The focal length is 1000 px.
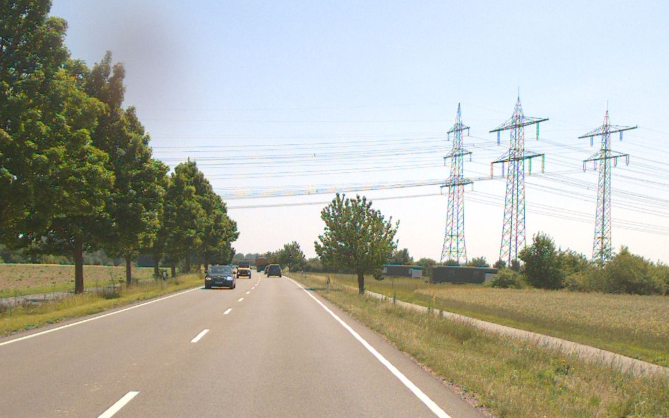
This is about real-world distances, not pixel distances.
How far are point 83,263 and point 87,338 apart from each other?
2713cm

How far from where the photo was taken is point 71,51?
3157cm

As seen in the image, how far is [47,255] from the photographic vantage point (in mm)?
47220

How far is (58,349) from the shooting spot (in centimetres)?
1792

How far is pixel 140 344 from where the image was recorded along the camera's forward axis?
19409 millimetres

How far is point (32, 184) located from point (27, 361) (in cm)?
1499

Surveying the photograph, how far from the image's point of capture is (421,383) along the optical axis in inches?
527

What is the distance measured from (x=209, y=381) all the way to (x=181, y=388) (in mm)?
877

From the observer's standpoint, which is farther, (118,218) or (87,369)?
(118,218)

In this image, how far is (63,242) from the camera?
4913cm

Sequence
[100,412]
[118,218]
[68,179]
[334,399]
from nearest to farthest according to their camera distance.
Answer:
1. [100,412]
2. [334,399]
3. [68,179]
4. [118,218]

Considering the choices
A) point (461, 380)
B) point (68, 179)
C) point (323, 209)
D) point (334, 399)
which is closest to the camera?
point (334, 399)

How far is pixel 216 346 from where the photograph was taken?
62.1ft

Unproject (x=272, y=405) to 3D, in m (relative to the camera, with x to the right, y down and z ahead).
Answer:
(-0.69, 2.07, 11.03)

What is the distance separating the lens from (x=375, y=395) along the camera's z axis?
12.1m

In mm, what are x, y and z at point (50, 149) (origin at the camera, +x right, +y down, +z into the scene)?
(-8725, -1728, 30775)

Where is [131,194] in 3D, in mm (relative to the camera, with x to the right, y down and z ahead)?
(-9168, -627, 45270)

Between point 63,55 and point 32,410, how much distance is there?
22.9 meters

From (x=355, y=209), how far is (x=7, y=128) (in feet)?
129

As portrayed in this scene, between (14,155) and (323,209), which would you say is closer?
(14,155)

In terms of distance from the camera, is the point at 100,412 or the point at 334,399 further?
the point at 334,399

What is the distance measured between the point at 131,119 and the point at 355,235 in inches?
949

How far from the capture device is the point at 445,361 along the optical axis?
16.3m
